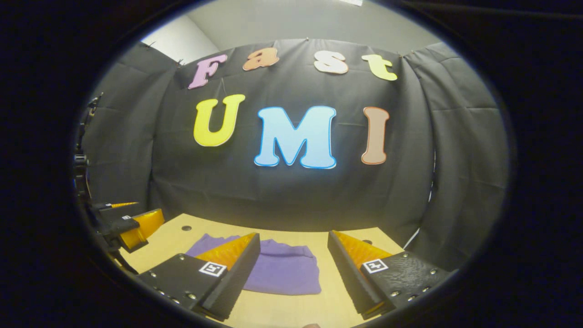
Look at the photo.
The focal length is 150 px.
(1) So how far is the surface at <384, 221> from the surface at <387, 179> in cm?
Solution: 25.6 cm
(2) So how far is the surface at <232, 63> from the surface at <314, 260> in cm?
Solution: 114.1 cm
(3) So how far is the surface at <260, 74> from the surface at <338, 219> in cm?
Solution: 89.2 cm
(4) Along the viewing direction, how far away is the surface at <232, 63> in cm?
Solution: 59.0 cm
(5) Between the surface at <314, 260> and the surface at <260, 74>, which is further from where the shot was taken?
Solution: the surface at <260, 74>
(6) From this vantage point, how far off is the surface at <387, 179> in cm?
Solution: 59.6 cm
